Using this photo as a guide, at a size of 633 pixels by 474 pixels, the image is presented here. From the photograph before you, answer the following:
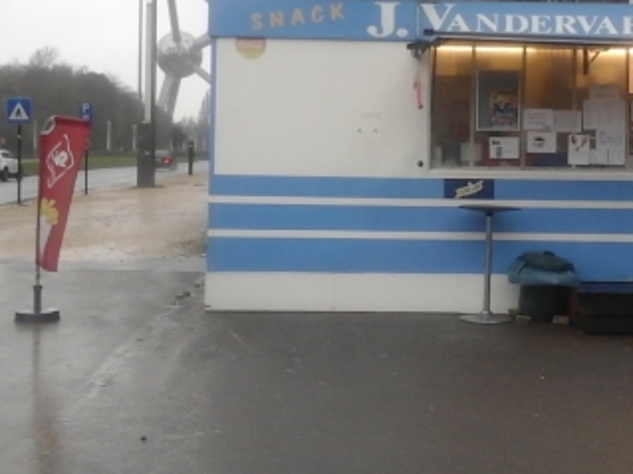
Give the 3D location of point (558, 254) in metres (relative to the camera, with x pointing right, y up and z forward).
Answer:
(2.62, -0.20, 11.62)

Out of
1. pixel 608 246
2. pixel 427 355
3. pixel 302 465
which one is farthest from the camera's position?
pixel 608 246

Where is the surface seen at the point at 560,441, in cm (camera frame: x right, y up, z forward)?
(157, -131, 695)

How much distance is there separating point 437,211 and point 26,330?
4369 mm

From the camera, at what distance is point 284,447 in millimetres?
6908

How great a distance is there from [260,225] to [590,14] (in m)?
4.15

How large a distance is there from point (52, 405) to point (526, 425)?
3392 mm

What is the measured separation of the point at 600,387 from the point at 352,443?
248cm

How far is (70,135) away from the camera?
11546 mm

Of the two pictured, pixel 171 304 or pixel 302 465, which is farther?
pixel 171 304

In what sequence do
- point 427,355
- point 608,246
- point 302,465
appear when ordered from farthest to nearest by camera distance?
point 608,246, point 427,355, point 302,465

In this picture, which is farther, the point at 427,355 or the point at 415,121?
the point at 415,121

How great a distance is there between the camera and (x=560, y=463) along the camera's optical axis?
6.47m

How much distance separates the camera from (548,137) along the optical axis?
11799 mm

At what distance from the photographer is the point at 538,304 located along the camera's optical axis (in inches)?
444

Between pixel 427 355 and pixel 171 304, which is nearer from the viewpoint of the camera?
pixel 427 355

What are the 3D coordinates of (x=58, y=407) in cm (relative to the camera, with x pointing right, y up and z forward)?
(-183, -121, 803)

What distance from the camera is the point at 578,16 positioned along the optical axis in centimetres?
1116

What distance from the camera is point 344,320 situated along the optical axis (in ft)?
37.5

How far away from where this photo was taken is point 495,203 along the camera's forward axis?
11.6 metres

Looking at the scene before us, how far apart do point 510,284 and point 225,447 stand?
553 centimetres

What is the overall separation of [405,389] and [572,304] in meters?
3.37

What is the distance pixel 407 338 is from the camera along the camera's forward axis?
10.5 meters
